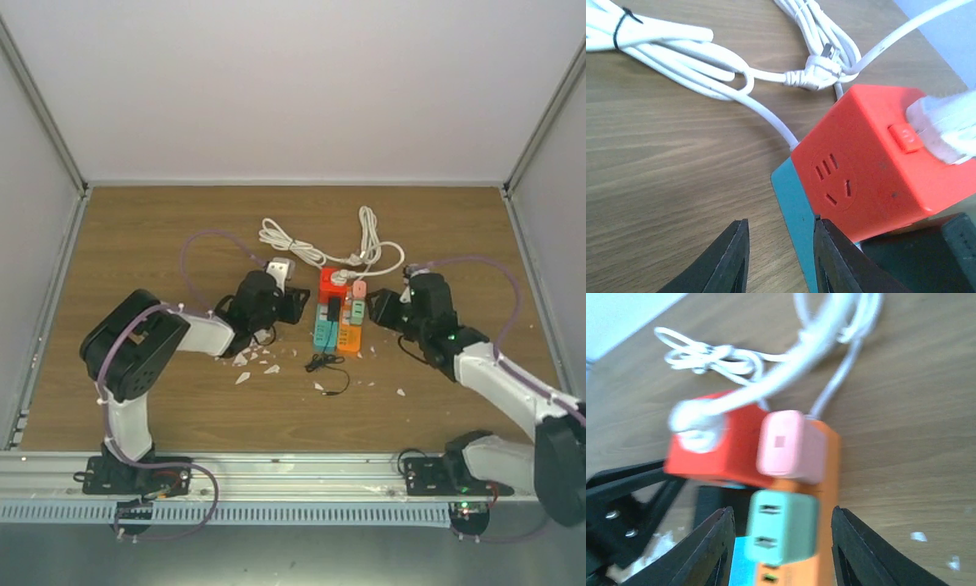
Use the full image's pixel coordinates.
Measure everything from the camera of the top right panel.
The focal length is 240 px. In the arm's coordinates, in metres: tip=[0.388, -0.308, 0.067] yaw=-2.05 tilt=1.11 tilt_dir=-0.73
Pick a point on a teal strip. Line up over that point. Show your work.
Teal strip: at (793, 201)
Spot straight below the gripper: (741, 258)
Gap right in the picture ≈ 0.024 m
Gap up in the picture ≈ 0.030 m
Picture right, in the arm's axes = (cos(yaw), sin(yaw)) = (cos(-2.05), sin(-2.05)) = (-0.461, -0.887)
Picture up, in the arm's axes = (-sin(yaw), cos(yaw)) = (0.887, -0.461)
Move = gap right × picture right + gap up × picture up = 0.024 × (-0.461, -0.887) + 0.030 × (0.887, -0.461) = (0.016, -0.035) m
New position = tip + move = (0.388, -0.308) + (0.016, -0.035) = (0.404, -0.343) m
Length of the move = √(0.016² + (-0.035)²) = 0.038 m
Lined up already (within 0.02 m)? 0.038 ≥ 0.02, so no
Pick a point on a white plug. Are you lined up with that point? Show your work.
White plug: at (946, 126)
Spot straight below the gripper: (741, 258)
Gap right in the picture ≈ 0.047 m
Gap up in the picture ≈ 0.033 m
Picture right, in the arm's axes = (cos(yaw), sin(yaw)) = (cos(-2.05), sin(-2.05)) = (-0.461, -0.887)
Picture up, in the arm's axes = (-sin(yaw), cos(yaw)) = (0.887, -0.461)
Move = gap right × picture right + gap up × picture up = 0.047 × (-0.461, -0.887) + 0.033 × (0.887, -0.461) = (0.008, -0.057) m
New position = tip + move = (0.388, -0.308) + (0.008, -0.057) = (0.396, -0.365) m
Length of the move = √(0.008² + (-0.057)²) = 0.058 m
Lined up (within 0.02 m)? 0.058 ≥ 0.02, so no
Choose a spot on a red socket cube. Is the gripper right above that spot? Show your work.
Red socket cube: at (872, 165)
Spot straight below the gripper: (741, 258)
Gap right in the picture ≈ 0.026 m
Gap up in the picture ≈ 0.022 m
Picture right, in the arm's axes = (cos(yaw), sin(yaw)) = (cos(-2.05), sin(-2.05)) = (-0.461, -0.887)
Picture up, in the arm's axes = (-sin(yaw), cos(yaw)) = (0.887, -0.461)
Move = gap right × picture right + gap up × picture up = 0.026 × (-0.461, -0.887) + 0.022 × (0.887, -0.461) = (0.008, -0.033) m
New position = tip + move = (0.388, -0.308) + (0.008, -0.033) = (0.396, -0.341) m
Length of the move = √(0.008² + (-0.033)²) = 0.034 m
Lined up (within 0.02 m)? 0.034 ≥ 0.02, so no
